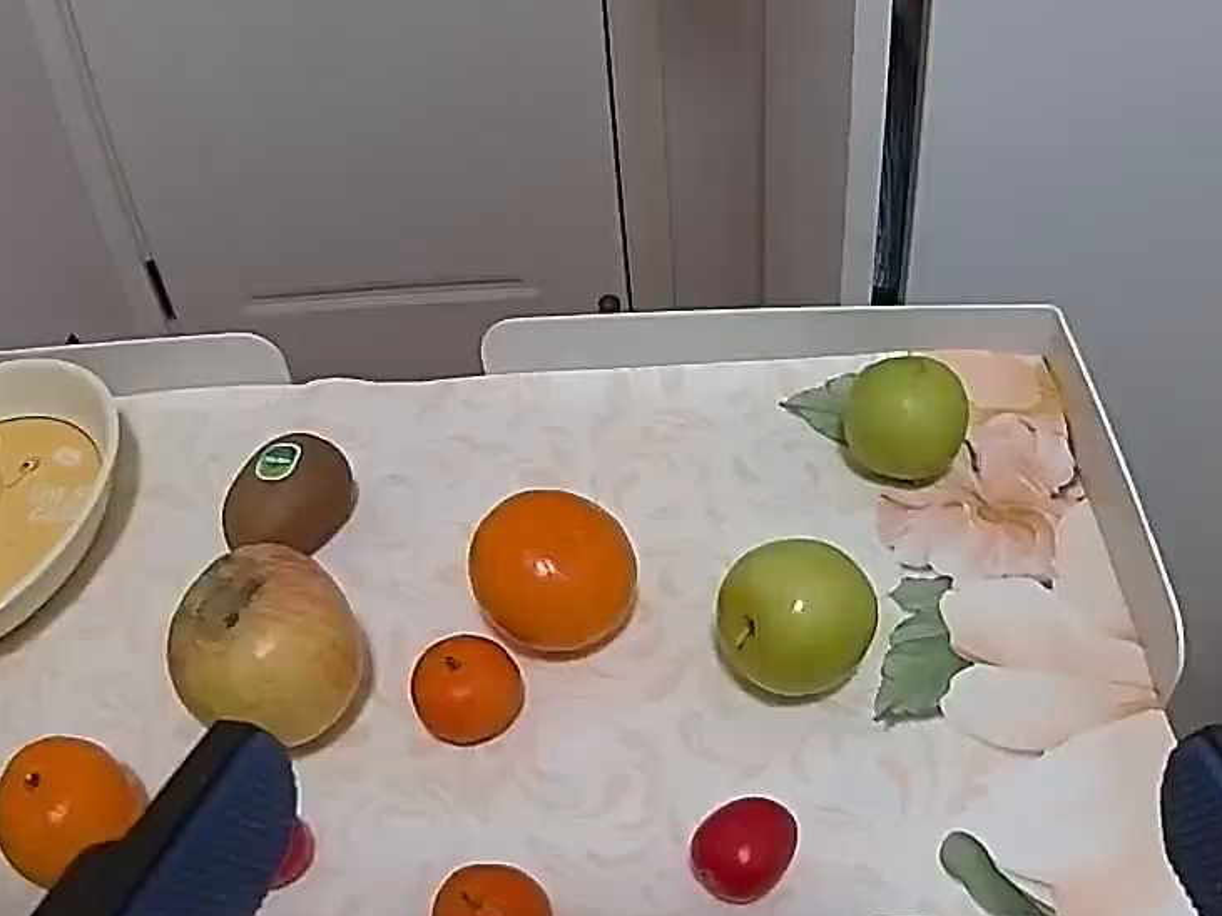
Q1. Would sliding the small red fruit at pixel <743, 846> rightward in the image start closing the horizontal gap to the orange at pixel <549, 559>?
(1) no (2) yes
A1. 1

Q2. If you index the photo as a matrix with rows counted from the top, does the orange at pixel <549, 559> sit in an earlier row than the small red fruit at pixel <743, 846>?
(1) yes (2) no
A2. 1

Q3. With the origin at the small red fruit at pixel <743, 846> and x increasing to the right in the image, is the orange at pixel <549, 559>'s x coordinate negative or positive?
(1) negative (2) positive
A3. 1

